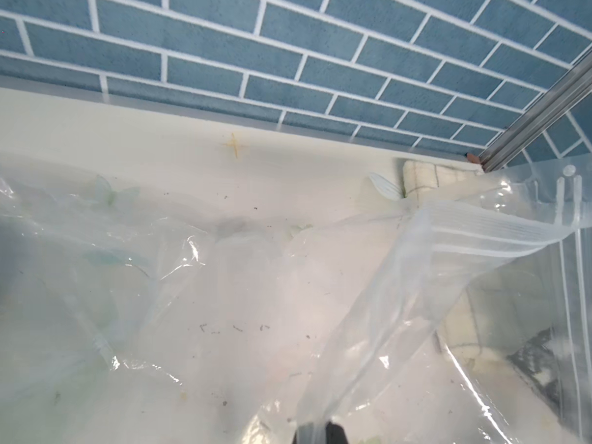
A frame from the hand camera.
Given pixel (x=353, y=29) and pixel (x=270, y=398), the farther one from the lens is pixel (x=353, y=29).
Pixel (x=582, y=117) appears at a camera distance of 47.8 cm.
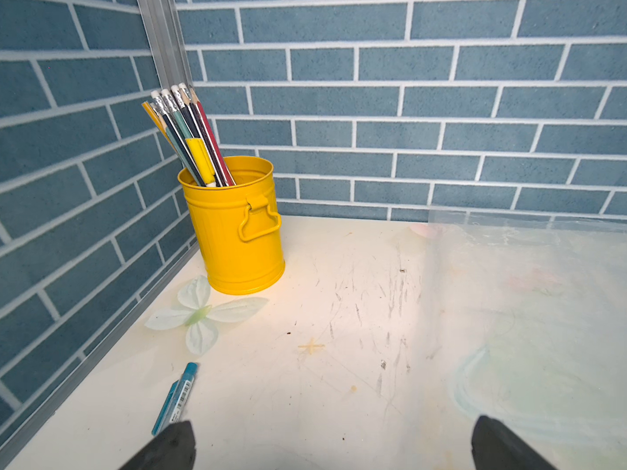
Given pixel (x=457, y=125) and pixel (x=10, y=243), the farther one from the lens is pixel (x=457, y=125).
Pixel (x=120, y=253) appears at a camera distance of 37.4 cm.
